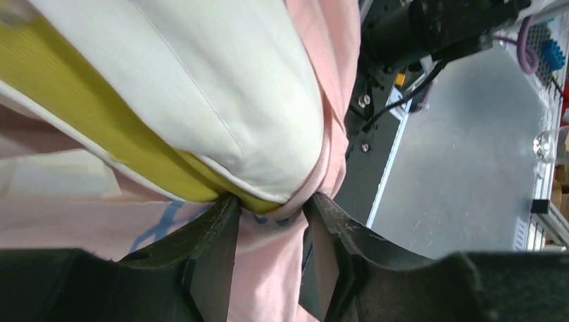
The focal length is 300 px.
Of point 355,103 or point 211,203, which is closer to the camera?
point 211,203

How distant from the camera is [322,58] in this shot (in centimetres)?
13.4

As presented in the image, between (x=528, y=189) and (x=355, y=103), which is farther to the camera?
(x=528, y=189)

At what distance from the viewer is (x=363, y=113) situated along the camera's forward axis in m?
0.343

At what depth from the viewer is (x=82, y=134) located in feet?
0.367

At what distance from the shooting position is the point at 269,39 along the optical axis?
0.113 metres

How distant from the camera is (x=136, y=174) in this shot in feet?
0.413

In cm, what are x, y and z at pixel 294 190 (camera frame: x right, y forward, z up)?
(0.4, 13.5, -1.3)

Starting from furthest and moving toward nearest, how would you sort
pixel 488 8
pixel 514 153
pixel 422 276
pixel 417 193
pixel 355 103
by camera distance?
pixel 514 153, pixel 417 193, pixel 355 103, pixel 488 8, pixel 422 276

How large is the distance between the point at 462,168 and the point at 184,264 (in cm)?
48.9

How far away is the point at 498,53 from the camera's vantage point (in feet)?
1.817

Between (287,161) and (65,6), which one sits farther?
(287,161)

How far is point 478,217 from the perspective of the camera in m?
0.470

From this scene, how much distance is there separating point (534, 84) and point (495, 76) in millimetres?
171

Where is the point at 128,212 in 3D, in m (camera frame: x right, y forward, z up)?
(-0.079, 0.151, -0.026)

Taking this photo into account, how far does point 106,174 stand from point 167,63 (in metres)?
0.071

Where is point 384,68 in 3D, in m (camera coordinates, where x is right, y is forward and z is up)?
(0.120, 0.360, 0.110)

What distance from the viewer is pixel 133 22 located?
0.297 ft

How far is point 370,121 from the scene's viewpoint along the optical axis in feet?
1.138

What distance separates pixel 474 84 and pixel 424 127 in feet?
0.544

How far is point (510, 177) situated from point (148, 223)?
0.609m

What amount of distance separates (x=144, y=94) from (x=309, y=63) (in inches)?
2.63

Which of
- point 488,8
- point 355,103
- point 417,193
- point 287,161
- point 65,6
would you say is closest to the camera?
point 65,6
